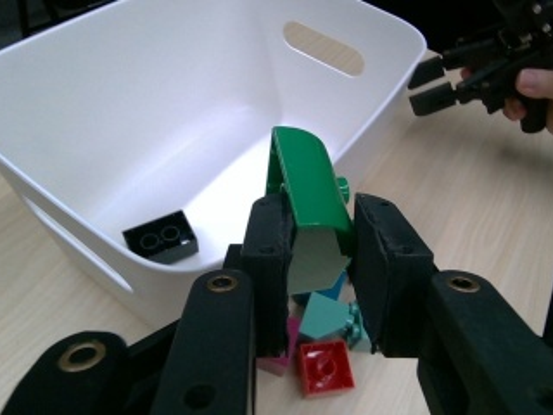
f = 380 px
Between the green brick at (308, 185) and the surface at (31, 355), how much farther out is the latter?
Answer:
153 millimetres
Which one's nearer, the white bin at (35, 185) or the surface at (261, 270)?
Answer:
the surface at (261, 270)
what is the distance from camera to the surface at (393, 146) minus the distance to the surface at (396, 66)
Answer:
118 millimetres
